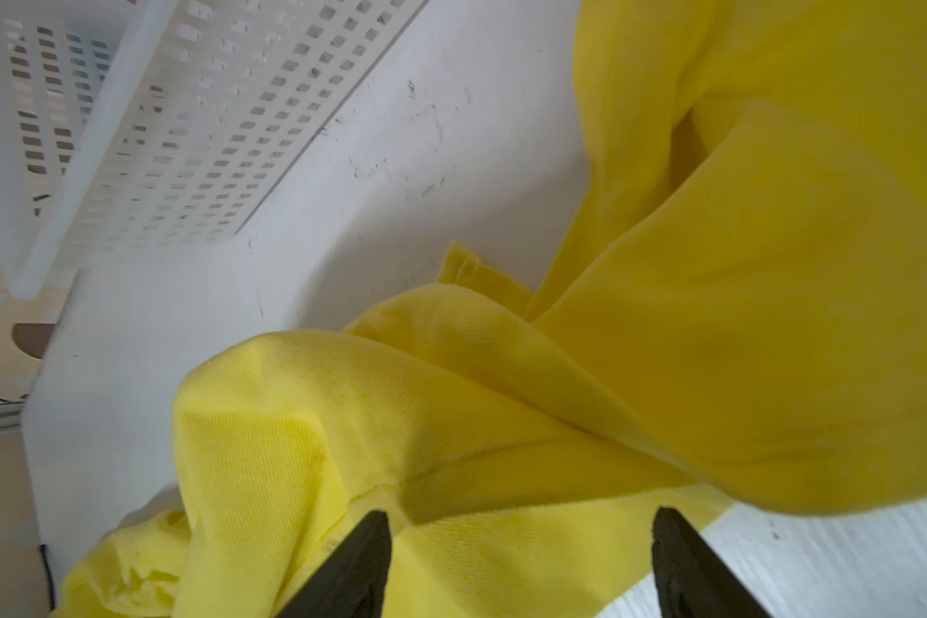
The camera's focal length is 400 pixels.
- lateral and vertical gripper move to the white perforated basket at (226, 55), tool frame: 5.0 inches to the left and 4.1 inches up.
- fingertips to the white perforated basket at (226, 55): 8.5 inches.
